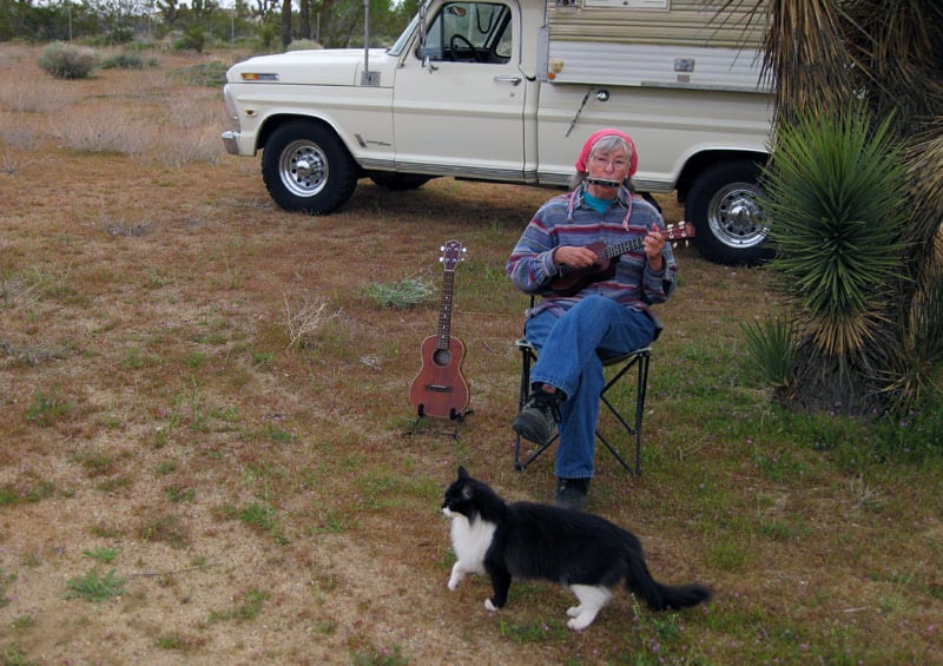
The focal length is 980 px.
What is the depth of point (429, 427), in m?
4.68
